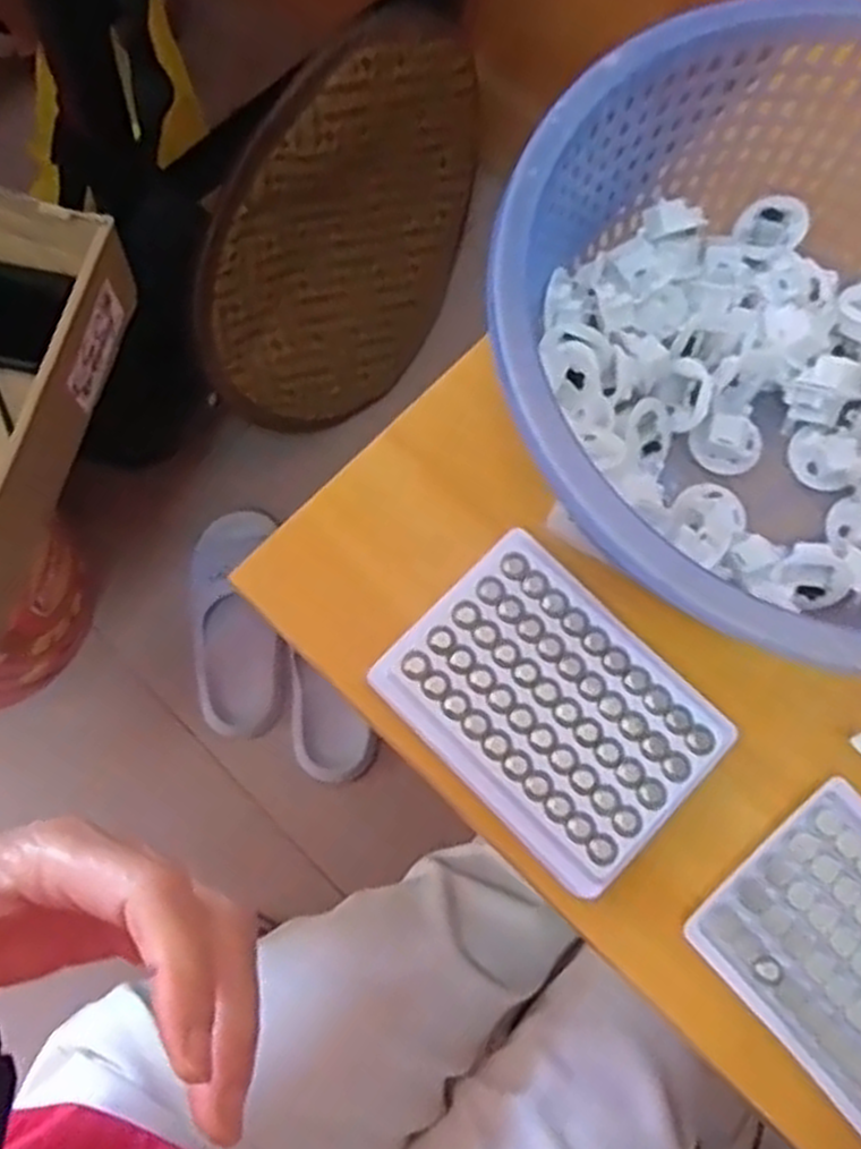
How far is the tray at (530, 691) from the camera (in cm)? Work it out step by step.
Opposite edges: (440, 596), (666, 822)
True span ≈ 13.7 cm
Span in the image = √((666 - 440)² + (822 - 596)²) = 320 px
Focal length ≈ 900 px
Distance from the camera = focal length × true span / span in the image = 900 × 13.7 / 320 = 38.5 cm
